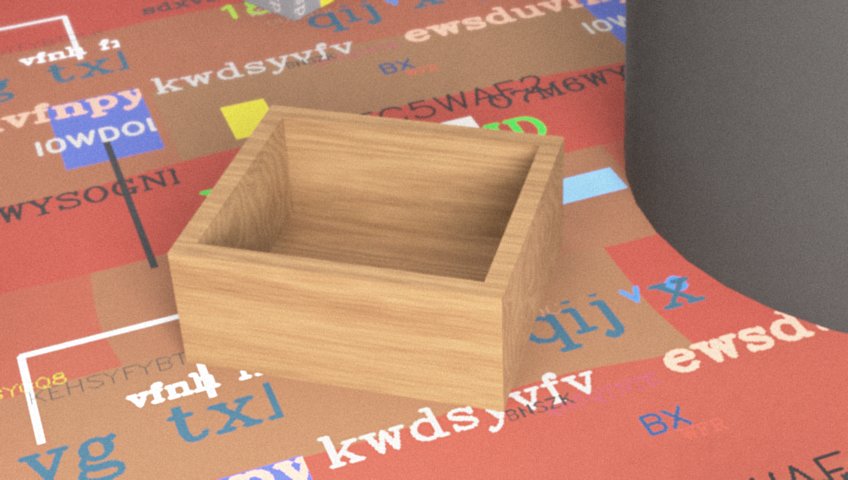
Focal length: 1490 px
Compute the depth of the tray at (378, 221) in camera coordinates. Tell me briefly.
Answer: 47.1 centimeters, roughly.
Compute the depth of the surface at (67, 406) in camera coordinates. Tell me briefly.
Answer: 41.1 centimeters, roughly.
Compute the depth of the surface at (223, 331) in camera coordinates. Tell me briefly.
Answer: 41.3 centimeters, roughly.
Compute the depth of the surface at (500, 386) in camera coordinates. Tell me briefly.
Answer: 39.6 centimeters, roughly.
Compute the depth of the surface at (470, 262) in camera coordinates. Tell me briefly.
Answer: 45.2 centimeters, roughly.
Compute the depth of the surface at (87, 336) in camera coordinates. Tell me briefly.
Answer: 43.6 centimeters, roughly.
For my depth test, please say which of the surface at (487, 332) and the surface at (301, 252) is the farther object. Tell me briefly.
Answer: The surface at (301, 252), I'd say.
